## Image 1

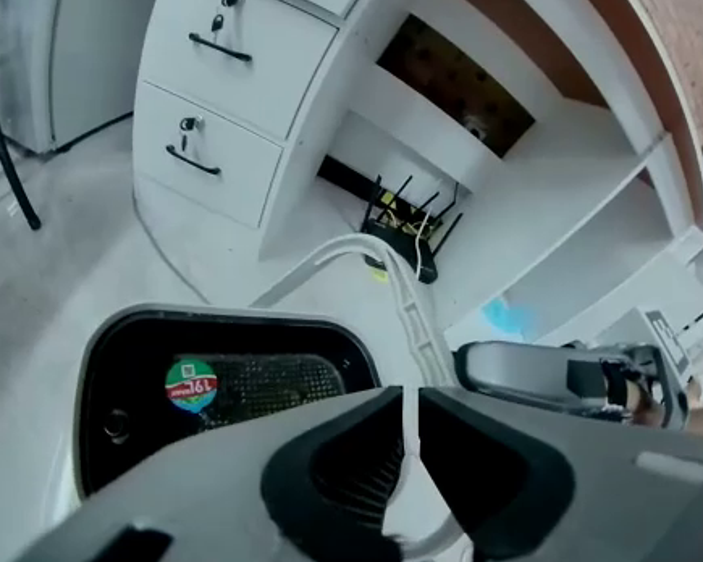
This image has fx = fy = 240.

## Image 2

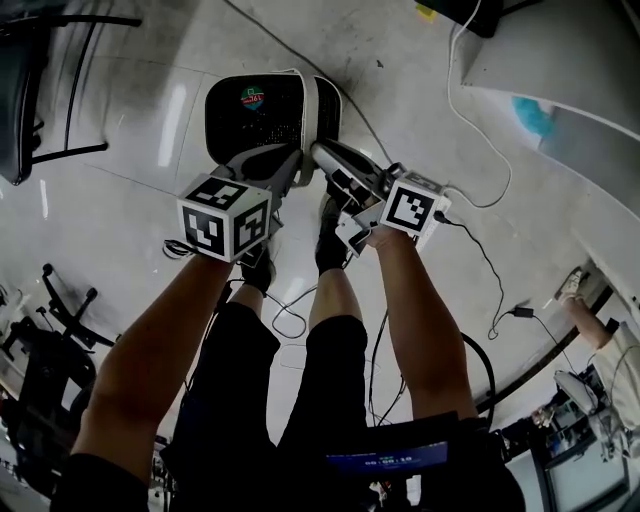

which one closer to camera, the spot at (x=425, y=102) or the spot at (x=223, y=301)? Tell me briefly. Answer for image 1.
The spot at (x=223, y=301) is closest.

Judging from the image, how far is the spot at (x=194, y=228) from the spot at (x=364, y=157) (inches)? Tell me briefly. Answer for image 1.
It comes to 23.0in.

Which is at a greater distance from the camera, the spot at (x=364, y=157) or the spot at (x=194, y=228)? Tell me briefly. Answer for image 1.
It would be the spot at (x=364, y=157).

